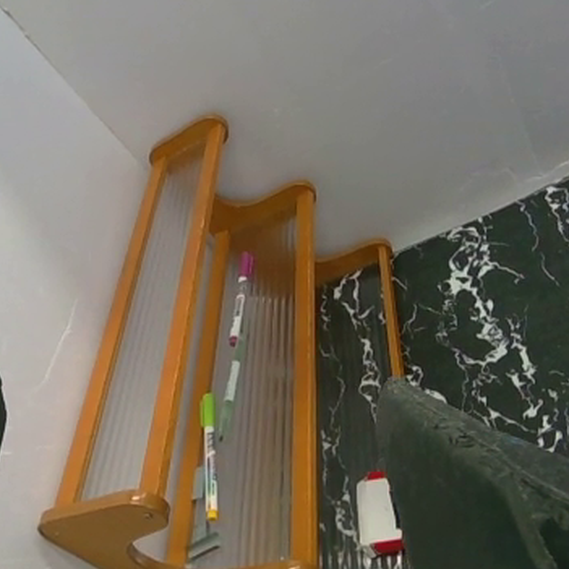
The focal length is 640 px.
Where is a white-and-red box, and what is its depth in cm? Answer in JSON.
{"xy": [380, 537], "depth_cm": 59.8}
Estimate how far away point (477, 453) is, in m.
0.096
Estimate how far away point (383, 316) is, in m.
0.786
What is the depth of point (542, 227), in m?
0.726
